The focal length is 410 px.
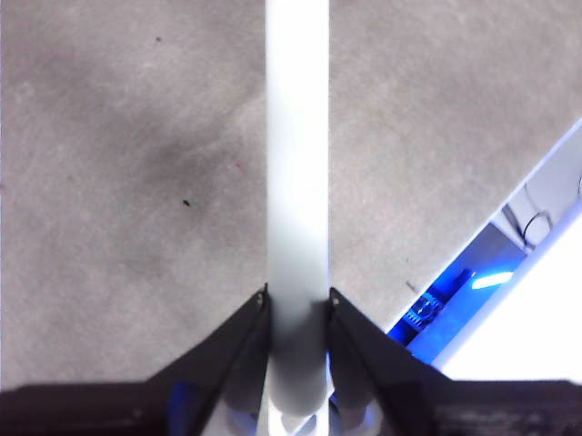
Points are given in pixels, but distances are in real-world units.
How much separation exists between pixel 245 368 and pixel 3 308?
24.1cm

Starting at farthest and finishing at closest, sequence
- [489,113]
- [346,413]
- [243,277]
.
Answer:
1. [489,113]
2. [243,277]
3. [346,413]

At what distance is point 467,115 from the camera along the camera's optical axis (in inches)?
11.40

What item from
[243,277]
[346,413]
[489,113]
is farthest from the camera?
[489,113]

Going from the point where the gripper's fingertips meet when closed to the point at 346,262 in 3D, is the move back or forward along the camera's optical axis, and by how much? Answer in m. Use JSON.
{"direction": "forward", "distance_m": 0.137}

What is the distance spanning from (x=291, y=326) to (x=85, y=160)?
229 millimetres

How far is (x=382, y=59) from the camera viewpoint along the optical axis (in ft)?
0.972

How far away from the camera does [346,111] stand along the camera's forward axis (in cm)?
28.9

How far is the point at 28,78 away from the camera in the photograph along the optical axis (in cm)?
29.0

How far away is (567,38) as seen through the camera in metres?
0.302

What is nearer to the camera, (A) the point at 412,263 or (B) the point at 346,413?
(B) the point at 346,413

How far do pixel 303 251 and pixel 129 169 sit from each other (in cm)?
20.6

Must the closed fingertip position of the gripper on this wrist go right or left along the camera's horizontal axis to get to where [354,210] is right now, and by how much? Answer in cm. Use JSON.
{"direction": "right", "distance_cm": 3.8}

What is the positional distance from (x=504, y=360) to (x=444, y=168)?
0.431 feet

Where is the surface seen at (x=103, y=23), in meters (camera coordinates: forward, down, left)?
(0.299, -0.141, 0.140)

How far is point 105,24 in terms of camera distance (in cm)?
29.8

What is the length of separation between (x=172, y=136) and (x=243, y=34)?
0.090 meters

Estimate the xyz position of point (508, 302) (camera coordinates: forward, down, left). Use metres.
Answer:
(0.271, 0.055, -0.138)

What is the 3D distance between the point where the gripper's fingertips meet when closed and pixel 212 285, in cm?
14.5

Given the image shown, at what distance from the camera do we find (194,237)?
10.69 inches

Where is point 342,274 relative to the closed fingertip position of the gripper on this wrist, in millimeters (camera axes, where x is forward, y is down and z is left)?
(136, 10, -29)

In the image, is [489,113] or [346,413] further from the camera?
[489,113]

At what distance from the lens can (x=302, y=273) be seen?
0.373ft

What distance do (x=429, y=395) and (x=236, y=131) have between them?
0.251 metres

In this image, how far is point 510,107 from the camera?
0.291 metres

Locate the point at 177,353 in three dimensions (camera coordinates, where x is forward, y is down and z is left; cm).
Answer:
(25.8, 8.4, 7.5)
